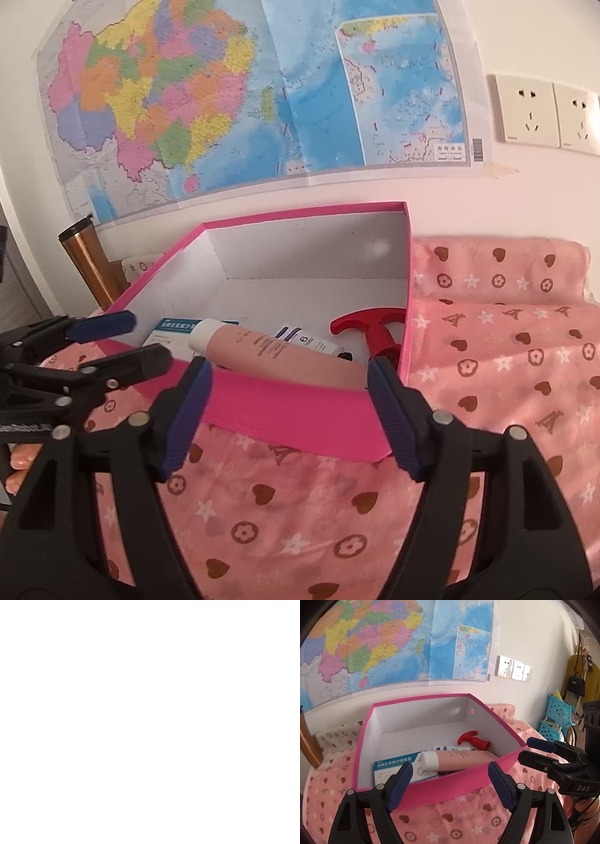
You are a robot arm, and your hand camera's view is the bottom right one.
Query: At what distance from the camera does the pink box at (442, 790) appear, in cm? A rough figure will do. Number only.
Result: 15
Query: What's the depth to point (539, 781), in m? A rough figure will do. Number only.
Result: 0.22
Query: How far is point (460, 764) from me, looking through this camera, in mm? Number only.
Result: 195
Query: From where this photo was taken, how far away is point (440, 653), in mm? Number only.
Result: 273
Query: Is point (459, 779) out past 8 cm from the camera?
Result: Yep.
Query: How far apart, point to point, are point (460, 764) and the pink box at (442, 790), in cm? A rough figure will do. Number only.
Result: 6
